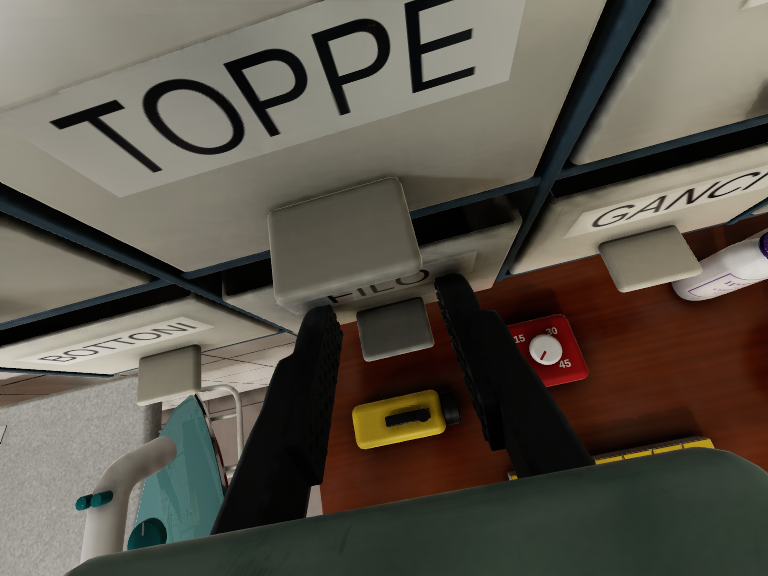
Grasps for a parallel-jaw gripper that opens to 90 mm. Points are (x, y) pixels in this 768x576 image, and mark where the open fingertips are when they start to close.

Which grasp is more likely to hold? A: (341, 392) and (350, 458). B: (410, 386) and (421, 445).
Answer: B

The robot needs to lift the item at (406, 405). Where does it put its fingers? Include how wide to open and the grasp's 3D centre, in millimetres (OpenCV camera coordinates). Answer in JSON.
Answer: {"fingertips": [[401, 387], [414, 447]], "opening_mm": 71, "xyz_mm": [29, 160, 397]}

